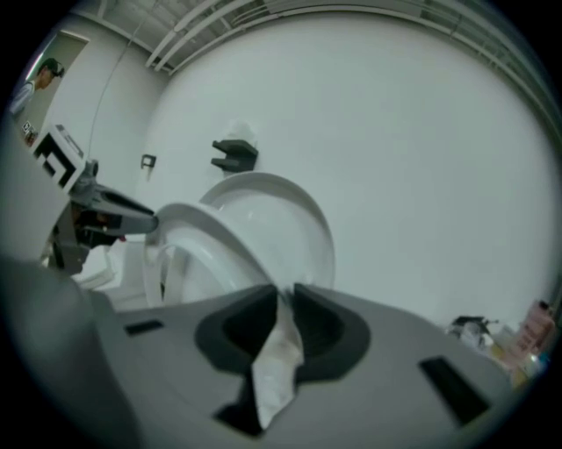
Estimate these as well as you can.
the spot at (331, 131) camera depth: 378 millimeters.
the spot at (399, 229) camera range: 316 millimeters.
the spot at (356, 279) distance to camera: 360 millimeters.
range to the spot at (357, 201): 360 millimeters.
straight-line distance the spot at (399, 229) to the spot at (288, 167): 404 millimeters.
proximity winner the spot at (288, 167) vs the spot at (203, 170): The spot at (288, 167).
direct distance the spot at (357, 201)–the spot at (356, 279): 240 millimeters.
